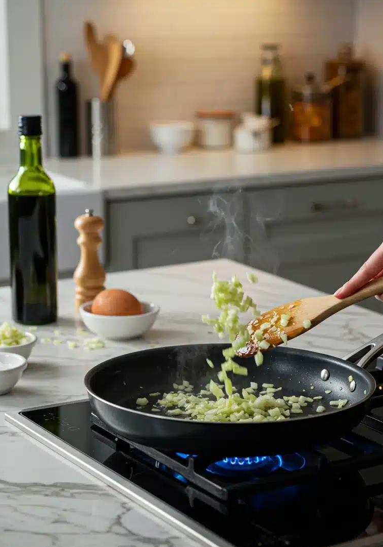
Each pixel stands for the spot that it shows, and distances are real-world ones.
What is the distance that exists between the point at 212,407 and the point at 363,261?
89.8 inches

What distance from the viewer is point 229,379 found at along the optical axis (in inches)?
48.0

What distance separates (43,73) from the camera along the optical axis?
3408mm

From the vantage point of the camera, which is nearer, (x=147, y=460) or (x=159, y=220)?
(x=147, y=460)

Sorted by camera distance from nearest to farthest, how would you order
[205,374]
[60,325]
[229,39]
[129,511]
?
[129,511]
[205,374]
[60,325]
[229,39]

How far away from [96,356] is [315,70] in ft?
8.94

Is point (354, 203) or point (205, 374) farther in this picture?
point (354, 203)

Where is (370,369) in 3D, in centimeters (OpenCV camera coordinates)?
(27, 15, 143)

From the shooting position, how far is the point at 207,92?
3728 millimetres

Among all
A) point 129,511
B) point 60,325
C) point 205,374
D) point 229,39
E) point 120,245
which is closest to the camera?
point 129,511

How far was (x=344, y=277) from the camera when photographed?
129 inches

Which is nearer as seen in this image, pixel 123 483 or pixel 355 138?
pixel 123 483

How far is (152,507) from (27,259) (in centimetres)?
78

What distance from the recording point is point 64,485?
1.02 m

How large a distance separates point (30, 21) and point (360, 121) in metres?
1.42

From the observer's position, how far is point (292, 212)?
3102 millimetres

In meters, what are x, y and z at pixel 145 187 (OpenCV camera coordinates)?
(-0.14, -0.26, 2.85)

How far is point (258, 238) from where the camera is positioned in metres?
3.11

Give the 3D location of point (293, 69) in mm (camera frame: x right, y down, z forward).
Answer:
(427, -850, 3893)

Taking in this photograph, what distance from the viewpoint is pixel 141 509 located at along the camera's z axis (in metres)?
0.96

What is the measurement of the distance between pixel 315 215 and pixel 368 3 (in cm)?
127

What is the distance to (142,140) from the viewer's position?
12.0ft

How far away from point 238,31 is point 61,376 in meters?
2.61
